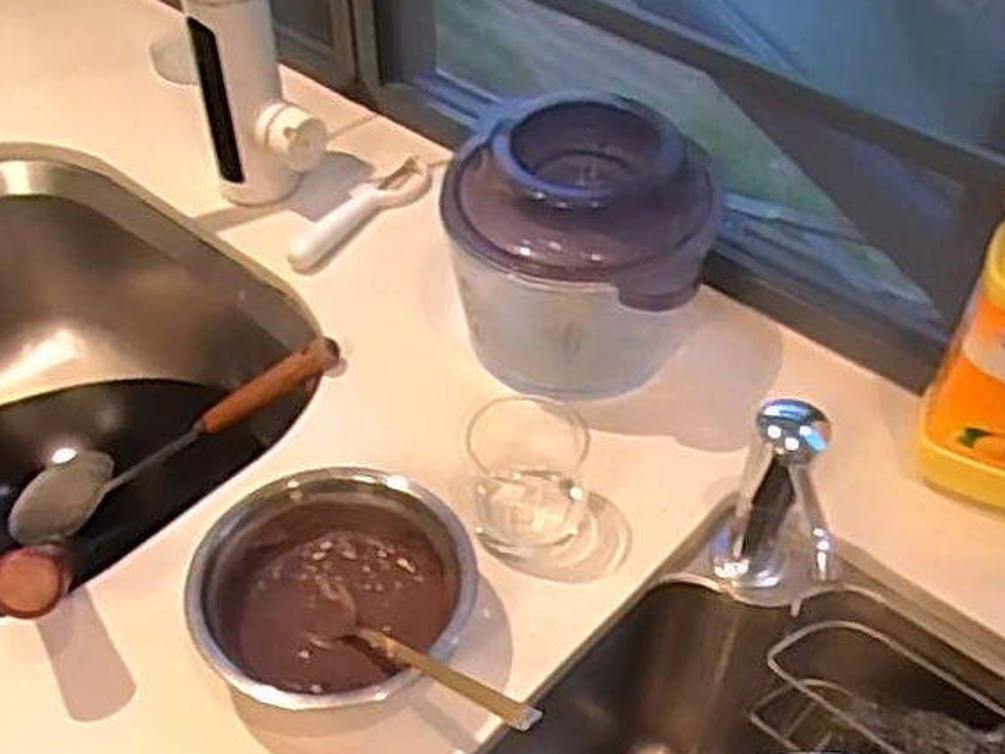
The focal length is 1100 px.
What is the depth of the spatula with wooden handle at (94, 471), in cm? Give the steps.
Opposite edges: (14, 544), (329, 338)
Physical span ≈ 29.6 cm
Span in pixels = sqrt((329 - 14)^2 + (544 - 338)^2) = 376 px
Depth = focal length * physical span / span in pixels = 1100 * 29.6 / 376 = 86.6 cm
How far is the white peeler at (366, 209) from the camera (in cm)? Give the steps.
Opposite edges: (291, 266), (441, 161)
Physical span ≈ 14.3 cm
Span in pixels = sqrt((441 - 291)^2 + (266 - 161)^2) = 183 px
Depth = focal length * physical span / span in pixels = 1100 * 14.3 / 183 = 86.0 cm
